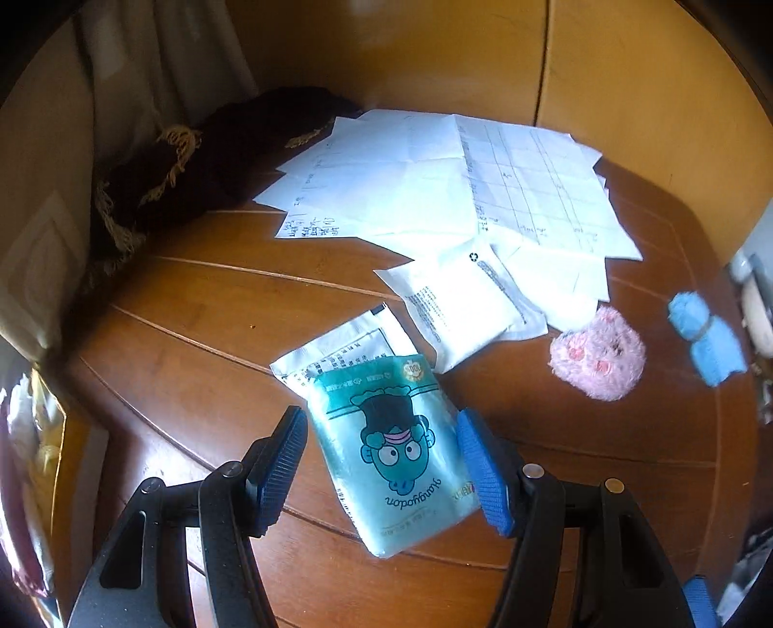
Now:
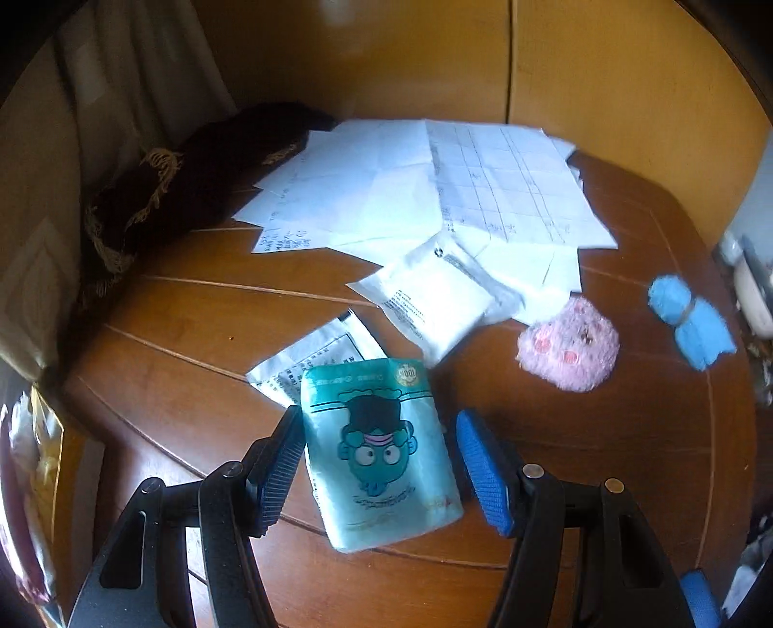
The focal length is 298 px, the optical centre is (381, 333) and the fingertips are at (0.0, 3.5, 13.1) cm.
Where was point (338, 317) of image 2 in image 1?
[371, 310]
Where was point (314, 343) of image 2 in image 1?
[344, 336]
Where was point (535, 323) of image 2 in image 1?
[568, 331]
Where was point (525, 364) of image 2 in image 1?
[558, 371]
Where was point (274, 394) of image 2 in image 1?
[301, 389]
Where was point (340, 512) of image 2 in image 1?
[373, 516]
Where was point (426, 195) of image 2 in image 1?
[459, 191]
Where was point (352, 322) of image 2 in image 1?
[386, 316]
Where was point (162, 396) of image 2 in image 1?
[174, 385]
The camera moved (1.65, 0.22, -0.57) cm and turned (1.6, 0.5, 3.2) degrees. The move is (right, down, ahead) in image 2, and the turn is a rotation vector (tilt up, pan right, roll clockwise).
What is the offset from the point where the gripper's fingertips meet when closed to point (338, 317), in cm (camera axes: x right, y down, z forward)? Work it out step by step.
Same point in image 1: (371, 310)
Lens distortion: small
With the camera's turn undone = (371, 310) rotated by (-1.6, -0.5, -3.2) degrees = (367, 319)
Disparity in x = 367 - 338 = 29 px
Pixels from centre = 367 - 381 = -14 px
Depth = (focal length × move right - pixels from centre × move ahead) / disparity = (298 × 1.65 - (-14) × (-0.57)) / 29 = (491.7 - 7.98) / 29 = 483.72 / 29 = 16.7 cm
Right of the camera = (x - centre x) × depth / focal length = (338 - 381) × 16.7 / 298 = -2.4 cm
Down from the camera = (y - centre y) × depth / focal length = (317 - 333) × 16.7 / 298 = -0.9 cm
From the fingertips = (right, down, depth) - fingertips = (-2.4, -0.9, 16.7) - (0.0, 3.5, 13.1) = (-2.4, -4.4, 3.6) cm
Would closing now pinch that exact spot? no
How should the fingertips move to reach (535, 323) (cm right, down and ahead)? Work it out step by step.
Same point in image 1: (568, 331)
Lens distortion: too large to triangulate
Depth ≈ 14.5 cm
Right of the camera ≈ 8.3 cm
Down from the camera ≈ -0.5 cm
From the fingertips = (right, down, depth) - fingertips = (8.3, -0.5, 14.5) - (0.0, 3.5, 13.1) = (8.3, -4.0, 1.4) cm
Would closing now pinch that exact spot? no
